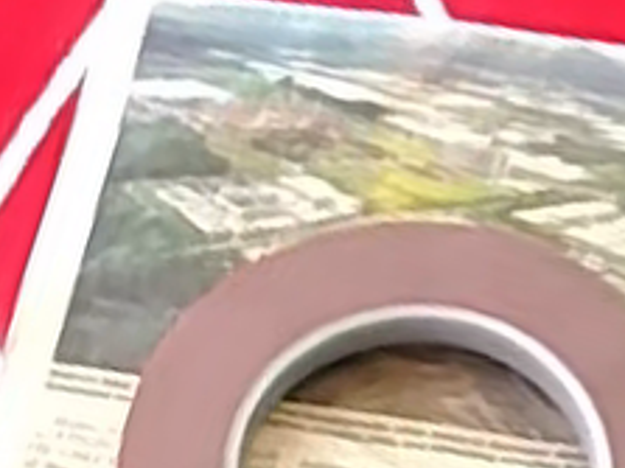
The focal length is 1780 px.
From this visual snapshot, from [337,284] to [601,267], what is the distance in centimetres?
6.3

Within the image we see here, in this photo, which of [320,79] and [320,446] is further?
[320,79]

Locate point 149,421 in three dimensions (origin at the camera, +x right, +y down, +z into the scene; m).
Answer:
(-0.035, 0.041, 0.382)

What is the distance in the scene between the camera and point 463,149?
1.431 ft

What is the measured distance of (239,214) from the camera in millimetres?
427

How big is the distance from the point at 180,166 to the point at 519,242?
0.085 meters

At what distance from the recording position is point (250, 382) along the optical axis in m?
0.387

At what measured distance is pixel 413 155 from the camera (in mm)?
435

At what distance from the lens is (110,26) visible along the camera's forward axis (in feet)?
1.485

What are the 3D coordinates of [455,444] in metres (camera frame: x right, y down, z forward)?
(0.032, 0.047, 0.395)

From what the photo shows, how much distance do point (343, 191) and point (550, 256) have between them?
5.3cm

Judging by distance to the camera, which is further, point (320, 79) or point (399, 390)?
point (320, 79)

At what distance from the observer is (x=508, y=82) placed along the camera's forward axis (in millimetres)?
445

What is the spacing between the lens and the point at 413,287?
0.404 metres

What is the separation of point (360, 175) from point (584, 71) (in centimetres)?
6.3

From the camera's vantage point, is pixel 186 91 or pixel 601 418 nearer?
pixel 601 418

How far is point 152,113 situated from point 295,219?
47mm

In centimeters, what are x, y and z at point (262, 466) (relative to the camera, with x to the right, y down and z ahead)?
(-1.1, 5.1, 39.0)

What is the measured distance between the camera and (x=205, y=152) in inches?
17.13

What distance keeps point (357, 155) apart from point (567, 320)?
72mm

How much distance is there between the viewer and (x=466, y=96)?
44.3 cm
